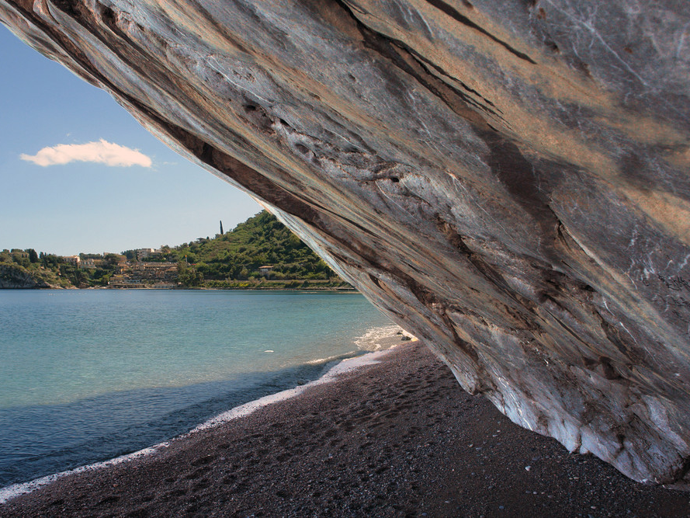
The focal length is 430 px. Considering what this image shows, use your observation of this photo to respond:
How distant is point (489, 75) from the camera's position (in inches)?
105

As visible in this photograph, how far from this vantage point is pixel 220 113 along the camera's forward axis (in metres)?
5.01

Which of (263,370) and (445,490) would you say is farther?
(263,370)

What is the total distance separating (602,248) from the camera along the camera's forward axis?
10.9 ft

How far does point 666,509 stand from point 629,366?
2047 millimetres

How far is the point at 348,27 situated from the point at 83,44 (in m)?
4.39

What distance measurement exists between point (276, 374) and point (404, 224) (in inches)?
650

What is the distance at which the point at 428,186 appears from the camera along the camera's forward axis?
13.3 feet

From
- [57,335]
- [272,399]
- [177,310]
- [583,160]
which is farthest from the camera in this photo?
[177,310]

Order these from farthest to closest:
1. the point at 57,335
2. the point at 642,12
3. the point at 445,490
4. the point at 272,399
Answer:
the point at 57,335
the point at 272,399
the point at 445,490
the point at 642,12

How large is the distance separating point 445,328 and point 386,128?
5284 millimetres

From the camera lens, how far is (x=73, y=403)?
16.6 meters

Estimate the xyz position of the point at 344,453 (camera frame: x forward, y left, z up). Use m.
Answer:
(8.26, 0.02, -3.74)

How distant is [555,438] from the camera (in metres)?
7.22

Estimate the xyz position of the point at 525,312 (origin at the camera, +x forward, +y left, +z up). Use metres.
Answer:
(5.60, -2.35, -0.69)

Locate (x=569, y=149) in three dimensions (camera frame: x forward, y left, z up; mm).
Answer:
(2813, -1462, 714)

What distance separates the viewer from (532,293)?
15.7 ft

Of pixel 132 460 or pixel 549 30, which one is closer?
pixel 549 30

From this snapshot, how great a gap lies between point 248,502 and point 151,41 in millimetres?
6515

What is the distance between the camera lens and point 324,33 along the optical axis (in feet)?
9.88

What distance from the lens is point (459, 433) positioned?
8.29 m

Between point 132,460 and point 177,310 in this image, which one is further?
point 177,310

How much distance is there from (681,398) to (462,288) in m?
2.61
